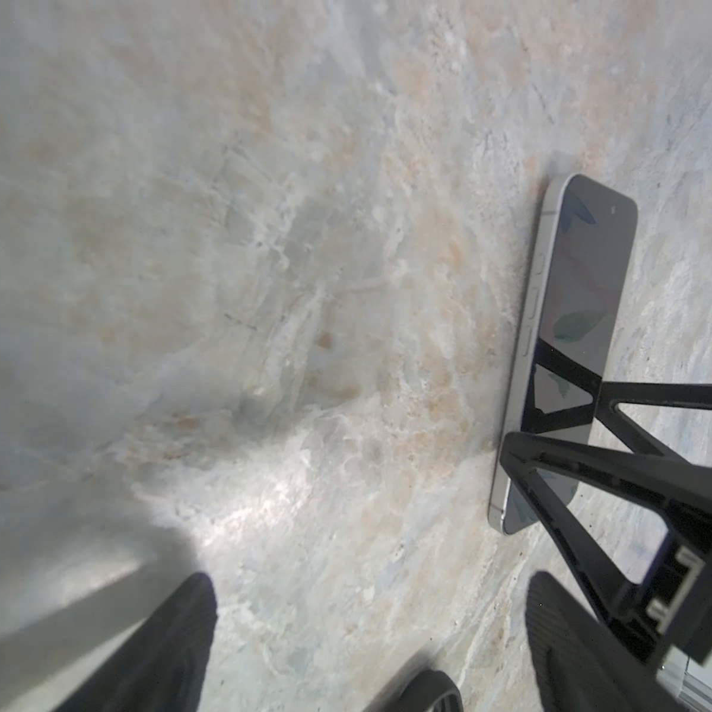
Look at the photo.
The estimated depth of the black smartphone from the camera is 6.5 in.
